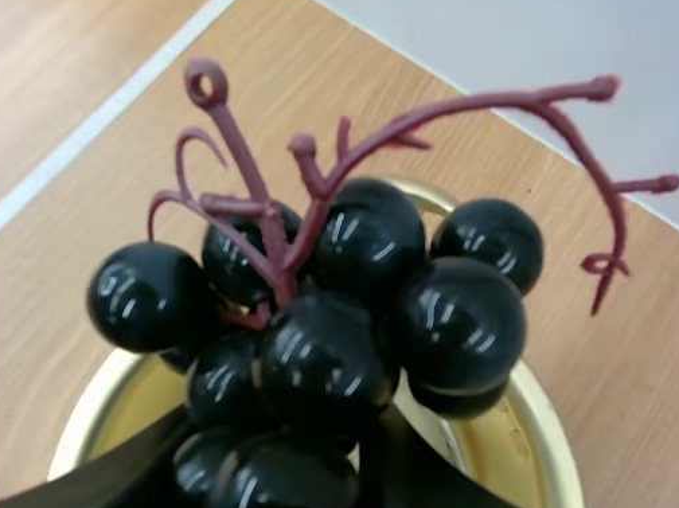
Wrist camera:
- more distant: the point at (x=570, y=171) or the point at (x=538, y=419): The point at (x=570, y=171).
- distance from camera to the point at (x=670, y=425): 0.250 m.
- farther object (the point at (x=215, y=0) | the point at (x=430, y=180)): The point at (x=215, y=0).
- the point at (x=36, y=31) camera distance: 0.366 m.
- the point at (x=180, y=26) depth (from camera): 0.361 m.
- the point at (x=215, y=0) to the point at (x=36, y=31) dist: 0.124 m.
